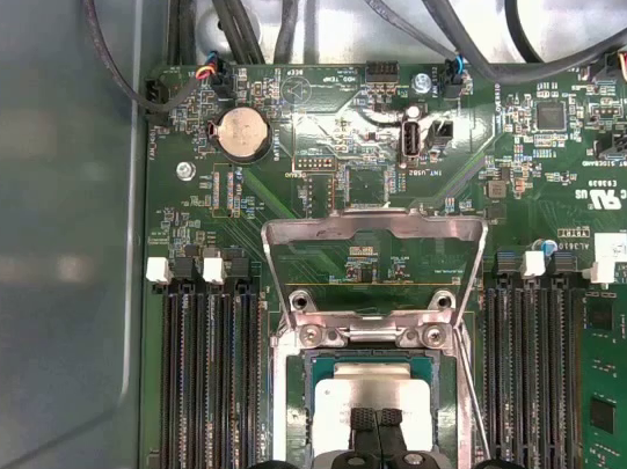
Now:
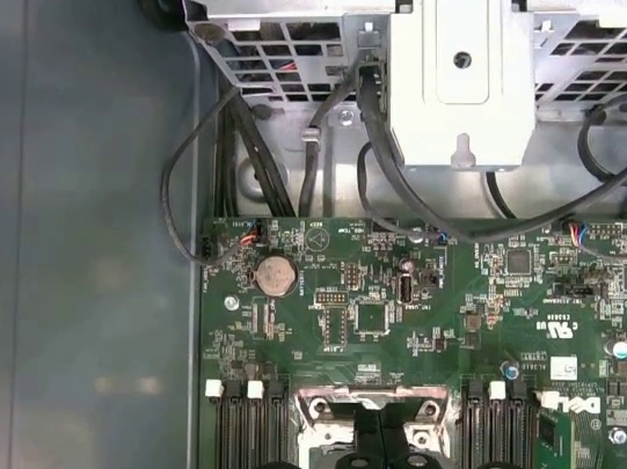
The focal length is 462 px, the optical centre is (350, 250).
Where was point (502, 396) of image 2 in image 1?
[540, 271]
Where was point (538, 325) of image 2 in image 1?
[577, 194]
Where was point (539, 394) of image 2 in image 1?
[587, 270]
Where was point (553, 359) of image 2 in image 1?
[598, 236]
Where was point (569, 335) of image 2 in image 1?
[617, 205]
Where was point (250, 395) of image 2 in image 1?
[207, 277]
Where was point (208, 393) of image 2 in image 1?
[150, 277]
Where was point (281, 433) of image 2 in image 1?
[249, 337]
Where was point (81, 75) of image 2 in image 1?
out of view
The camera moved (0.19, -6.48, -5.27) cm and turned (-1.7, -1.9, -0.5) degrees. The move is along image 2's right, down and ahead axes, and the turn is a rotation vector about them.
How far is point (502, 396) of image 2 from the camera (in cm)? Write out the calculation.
Match in image 1: (540, 271)
Lens distortion: small
Corrected for the turn = (540, 271) rotated by (1.7, 1.9, 0.5) degrees = (558, 259)
Parallax in y = 259 - 396 = -137 px
Pixels from centre = 259 - 250 = 9 px
Depth = (focal length × move down - pixels from centre × move ahead) / parallax = (462 × (-6.48) - 9 × (-5.27)) / (-137) = (-2993.76 - (-47.43)) / (-137) = -2946.33 / (-137) = 21.5 cm
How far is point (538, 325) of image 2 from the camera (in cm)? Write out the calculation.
Match in image 1: (577, 194)
Lens distortion: small
Corrected for the turn = (577, 194) rotated by (1.7, 1.9, 0.5) degrees = (598, 181)
Parallax in y = 181 - 325 = -144 px
Pixels from centre = 181 - 250 = -69 px
Depth = (focal length × move down - pixels from centre × move ahead) / parallax = (462 × (-6.48) - (-69) × (-5.27)) / (-144) = (-2993.76 - 363.63) / (-144) = -3357.39 / (-144) = 23.3 cm
